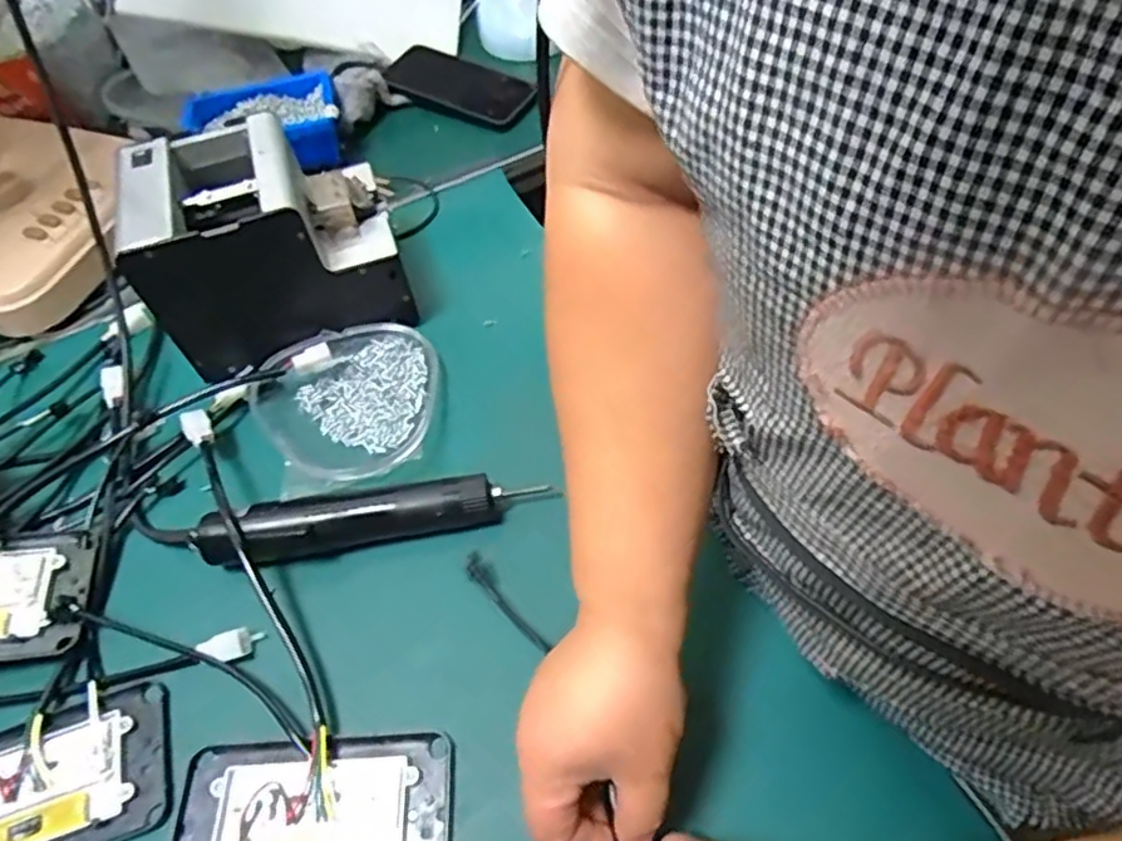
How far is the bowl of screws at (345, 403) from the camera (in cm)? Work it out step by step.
Edges: (248, 401), (440, 401)
Real span across the line of sight: about 14.7 cm
Apparent span = 440 - 248 = 192 px
Focal length: about 740 px
Depth = focal length * real span / apparent span = 740 * 14.7 / 192 = 56.7 cm
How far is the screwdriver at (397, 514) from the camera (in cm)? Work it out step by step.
Edges: (194, 545), (559, 491)
Real span across the line of sight: about 25.2 cm
Apparent span = sqrt((559 - 194)^2 + (545 - 491)^2) = 369 px
Depth = focal length * real span / apparent span = 740 * 25.2 / 369 = 50.5 cm
